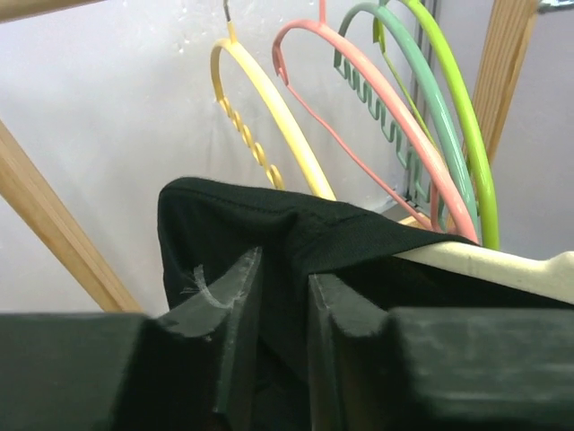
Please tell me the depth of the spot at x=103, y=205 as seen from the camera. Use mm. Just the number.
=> 522
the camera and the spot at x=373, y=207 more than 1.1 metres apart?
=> no
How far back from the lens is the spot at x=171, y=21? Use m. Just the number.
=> 0.454
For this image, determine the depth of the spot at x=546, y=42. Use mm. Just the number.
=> 515
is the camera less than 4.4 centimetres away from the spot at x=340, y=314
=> no
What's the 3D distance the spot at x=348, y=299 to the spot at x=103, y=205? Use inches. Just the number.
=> 20.5
